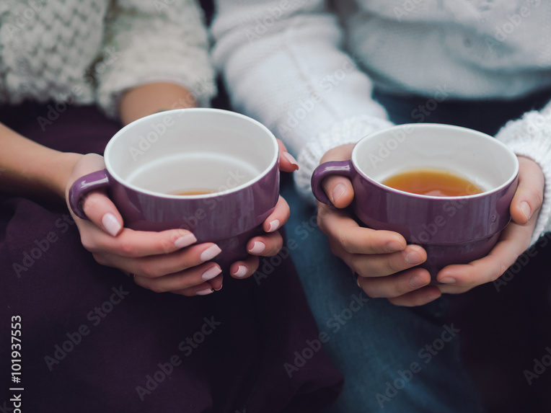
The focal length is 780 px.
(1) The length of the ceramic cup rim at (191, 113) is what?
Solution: It's about 107 mm long.
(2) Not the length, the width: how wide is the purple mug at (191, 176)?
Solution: My estimate is 128 mm.
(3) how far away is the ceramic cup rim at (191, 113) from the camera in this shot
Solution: Around 507 mm.
